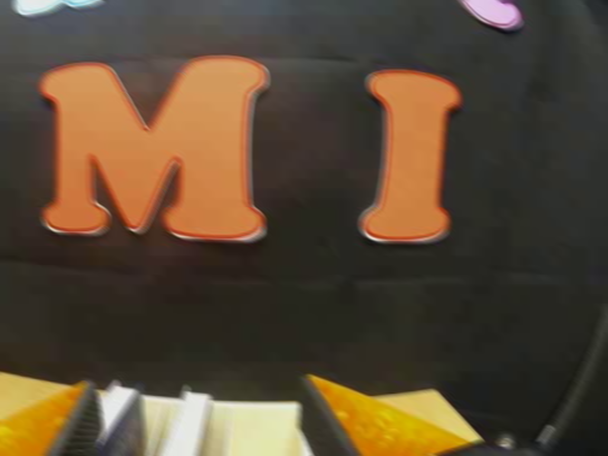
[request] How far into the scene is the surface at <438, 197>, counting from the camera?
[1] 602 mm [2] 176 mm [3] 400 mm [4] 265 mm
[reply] [1]
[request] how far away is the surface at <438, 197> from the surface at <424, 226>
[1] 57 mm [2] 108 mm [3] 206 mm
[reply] [1]
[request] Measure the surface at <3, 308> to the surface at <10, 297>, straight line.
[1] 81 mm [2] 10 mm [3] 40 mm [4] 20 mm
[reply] [3]
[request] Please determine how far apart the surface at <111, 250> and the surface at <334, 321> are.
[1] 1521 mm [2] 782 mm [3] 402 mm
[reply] [3]
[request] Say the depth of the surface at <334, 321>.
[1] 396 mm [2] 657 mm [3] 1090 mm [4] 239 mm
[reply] [2]
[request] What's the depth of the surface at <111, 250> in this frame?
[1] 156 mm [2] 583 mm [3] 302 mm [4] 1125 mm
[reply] [2]
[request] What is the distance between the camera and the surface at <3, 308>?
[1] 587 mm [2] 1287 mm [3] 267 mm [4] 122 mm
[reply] [1]
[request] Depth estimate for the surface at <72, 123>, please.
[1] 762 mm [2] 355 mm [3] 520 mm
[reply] [3]
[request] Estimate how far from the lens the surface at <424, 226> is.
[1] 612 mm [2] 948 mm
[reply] [1]
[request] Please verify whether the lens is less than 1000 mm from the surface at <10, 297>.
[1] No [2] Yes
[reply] [2]
